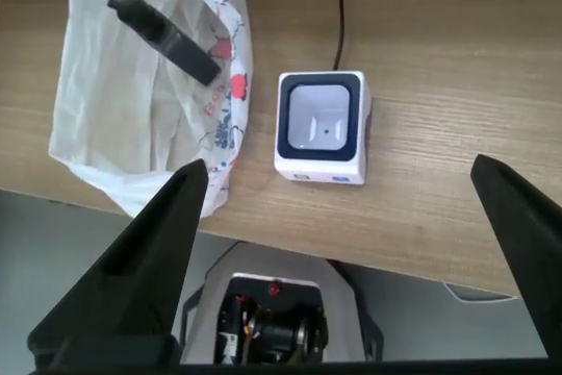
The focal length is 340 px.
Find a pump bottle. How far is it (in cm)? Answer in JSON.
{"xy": [167, 36], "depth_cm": 36.9}
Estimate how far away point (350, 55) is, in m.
0.42
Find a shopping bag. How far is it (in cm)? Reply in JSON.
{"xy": [135, 115], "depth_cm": 45.8}
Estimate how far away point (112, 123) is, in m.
0.44
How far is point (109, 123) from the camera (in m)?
0.44
